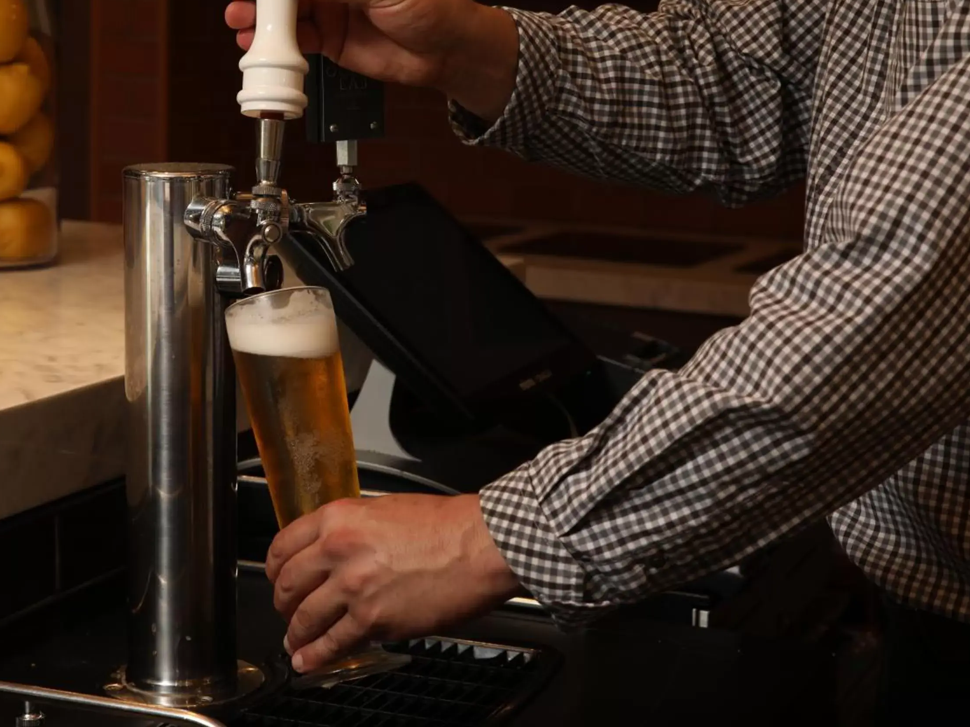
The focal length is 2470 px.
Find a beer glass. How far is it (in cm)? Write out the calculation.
Position in the image: (301, 421)
Edges: (277, 291), (356, 676)
Span in the image = √((356 - 277)² + (676 - 291)²) = 393 px
Physical span ≈ 24.7 cm
Depth = focal length · physical span / span in the image = 2470 · 24.7 / 393 = 155.2 cm
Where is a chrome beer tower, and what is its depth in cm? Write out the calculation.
Position in the image: (197, 406)
Edges: (166, 705), (265, 118)
Span in the image = √((265 - 166)² + (705 - 118)²) = 595 px
Physical span ≈ 39.4 cm
Depth = focal length · physical span / span in the image = 2470 · 39.4 / 595 = 163.6 cm
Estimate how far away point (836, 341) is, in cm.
154.8
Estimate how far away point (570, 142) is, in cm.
208.0
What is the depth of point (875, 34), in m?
1.890
